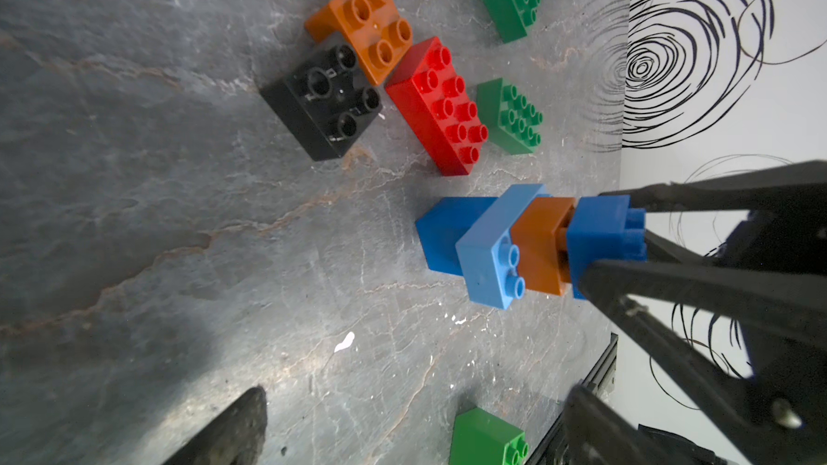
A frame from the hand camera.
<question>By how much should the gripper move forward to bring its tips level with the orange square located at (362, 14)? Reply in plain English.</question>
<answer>8.0 centimetres in the pointing direction.</answer>
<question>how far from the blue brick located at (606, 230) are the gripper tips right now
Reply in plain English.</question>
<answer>My estimate: 8.9 centimetres.</answer>
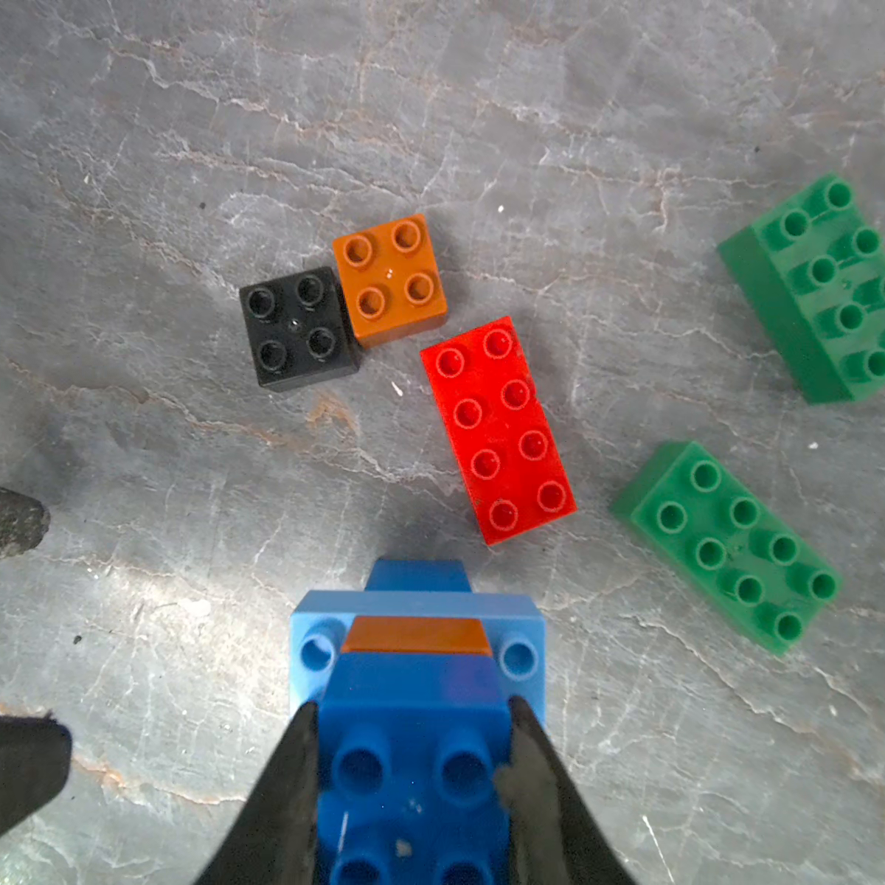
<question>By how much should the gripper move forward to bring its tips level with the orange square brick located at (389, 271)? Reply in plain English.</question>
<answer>10.5 centimetres in the pointing direction.</answer>
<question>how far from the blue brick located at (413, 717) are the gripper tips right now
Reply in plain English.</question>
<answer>My estimate: 1.7 centimetres.</answer>
